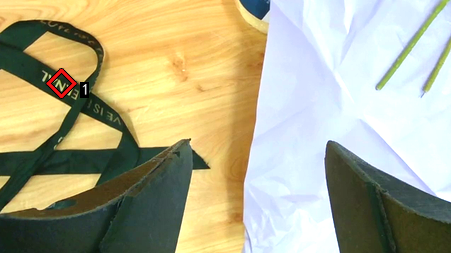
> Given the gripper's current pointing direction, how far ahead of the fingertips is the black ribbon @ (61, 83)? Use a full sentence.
The fingertips would draw even with the black ribbon @ (61, 83) after a forward move of 13.5 centimeters.
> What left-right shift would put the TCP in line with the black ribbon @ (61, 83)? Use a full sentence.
Measured left/right from the fingertips, the black ribbon @ (61, 83) sits 20.2 centimeters to the left.
